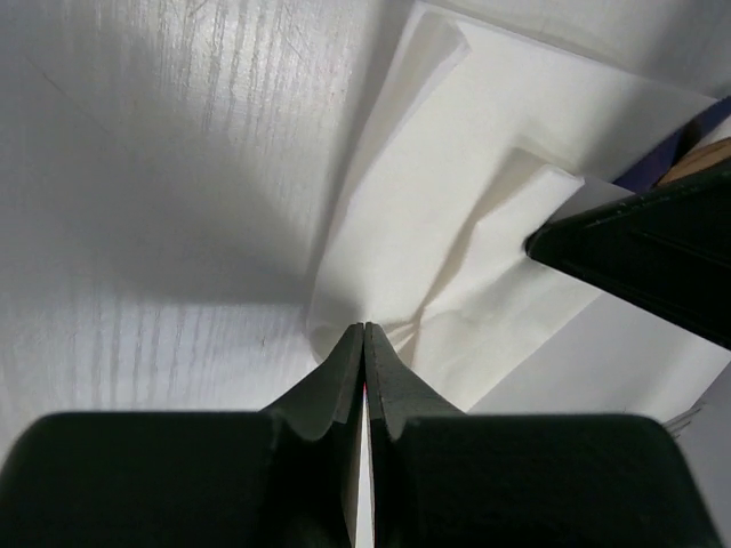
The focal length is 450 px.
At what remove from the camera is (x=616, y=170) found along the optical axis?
0.598 feet

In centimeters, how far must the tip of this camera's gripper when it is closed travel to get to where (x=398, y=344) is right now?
3.3

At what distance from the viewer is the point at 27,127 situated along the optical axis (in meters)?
0.086

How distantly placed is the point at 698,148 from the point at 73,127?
23.0 centimetres

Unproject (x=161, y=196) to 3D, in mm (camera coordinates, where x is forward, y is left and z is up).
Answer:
(104, 45, 18)

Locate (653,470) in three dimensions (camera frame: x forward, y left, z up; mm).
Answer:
(30, -21, -14)

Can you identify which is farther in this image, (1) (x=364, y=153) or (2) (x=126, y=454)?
(1) (x=364, y=153)

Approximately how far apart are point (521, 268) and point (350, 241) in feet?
0.299

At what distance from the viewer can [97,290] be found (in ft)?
0.363

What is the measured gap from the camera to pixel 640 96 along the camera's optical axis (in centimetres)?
16.3

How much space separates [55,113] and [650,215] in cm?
17.4

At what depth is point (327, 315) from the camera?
0.489 ft

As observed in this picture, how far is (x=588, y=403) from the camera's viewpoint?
1.208 feet

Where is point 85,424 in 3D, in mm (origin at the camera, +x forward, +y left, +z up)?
(34, 20, -11)

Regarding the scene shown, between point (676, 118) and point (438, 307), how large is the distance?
0.417ft

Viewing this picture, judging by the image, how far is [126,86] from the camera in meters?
0.089

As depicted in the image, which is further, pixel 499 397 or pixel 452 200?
pixel 499 397

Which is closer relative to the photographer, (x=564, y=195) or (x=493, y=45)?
(x=493, y=45)

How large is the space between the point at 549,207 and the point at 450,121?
6.7 centimetres

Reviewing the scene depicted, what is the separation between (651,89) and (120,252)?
18.6 cm

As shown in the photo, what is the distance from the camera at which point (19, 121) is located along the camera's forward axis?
0.280 feet

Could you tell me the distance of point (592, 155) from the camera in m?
0.169

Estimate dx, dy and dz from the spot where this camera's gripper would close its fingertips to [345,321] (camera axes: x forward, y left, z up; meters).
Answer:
(0.005, 0.002, 0.001)

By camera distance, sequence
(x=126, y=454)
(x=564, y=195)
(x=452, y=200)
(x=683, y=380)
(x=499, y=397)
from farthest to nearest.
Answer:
(x=683, y=380) > (x=499, y=397) > (x=564, y=195) > (x=452, y=200) > (x=126, y=454)

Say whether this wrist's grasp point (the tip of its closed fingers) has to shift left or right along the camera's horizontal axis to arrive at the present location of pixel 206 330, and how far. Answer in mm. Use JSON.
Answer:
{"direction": "left", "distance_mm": 42}

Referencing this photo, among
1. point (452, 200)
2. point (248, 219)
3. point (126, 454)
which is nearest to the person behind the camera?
point (126, 454)

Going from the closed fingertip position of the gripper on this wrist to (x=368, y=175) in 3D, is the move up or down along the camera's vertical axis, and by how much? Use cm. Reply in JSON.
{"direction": "up", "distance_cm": 4.4}
